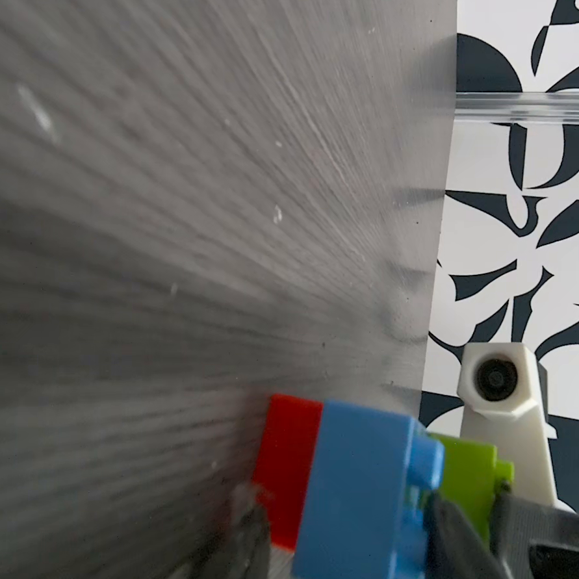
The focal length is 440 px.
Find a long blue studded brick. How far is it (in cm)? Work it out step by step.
Pixel: (361, 542)
Opposite edges: (306, 495), (421, 517)
Span in the image = sqrt((421 - 306)^2 + (517 - 495)^2) = 117 px
Actual span: about 2.3 cm
Distance from the camera = focal length * actual span / span in the image = 440 * 2.3 / 117 = 8.6 cm
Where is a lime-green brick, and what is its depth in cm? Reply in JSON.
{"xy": [474, 472], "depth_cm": 12.8}
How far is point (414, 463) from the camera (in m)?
0.089
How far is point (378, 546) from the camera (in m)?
0.081
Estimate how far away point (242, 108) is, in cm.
7.8
